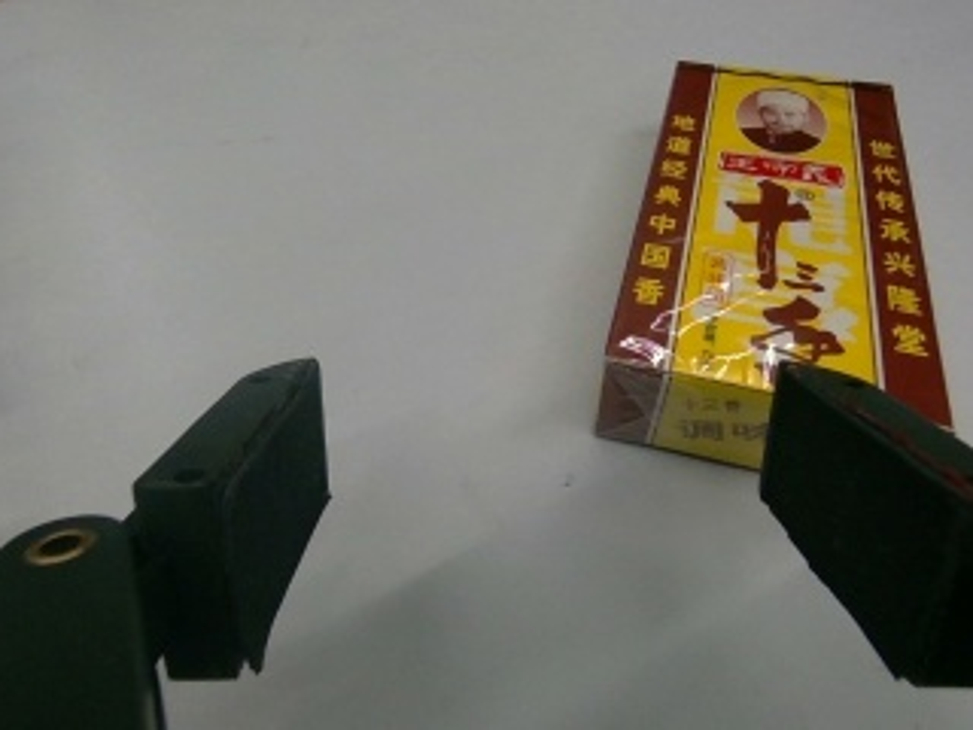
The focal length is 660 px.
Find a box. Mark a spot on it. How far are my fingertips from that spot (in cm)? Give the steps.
Where the fingertips would meet: pixel (537, 409), depth ≈ 11.4 cm
Box: pixel (776, 272), depth ≈ 13.2 cm
Forward = object depth − fingertip depth = 13.2 − 11.4 = 1.8 cm
Right of the fingertips ≈ 5.0 cm
Down from the fingertips ≈ -2.6 cm
Total distance = √(forward² + right² + down²) = √(1.8² + 5.0² + (-2.6)²) = 5.9 cm
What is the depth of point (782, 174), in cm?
15.3
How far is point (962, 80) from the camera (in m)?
0.225
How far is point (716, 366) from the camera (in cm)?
11.8
